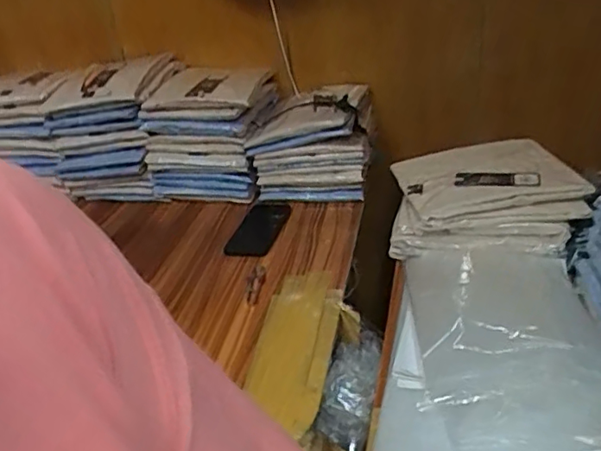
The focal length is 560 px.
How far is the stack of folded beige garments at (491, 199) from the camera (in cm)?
91.4
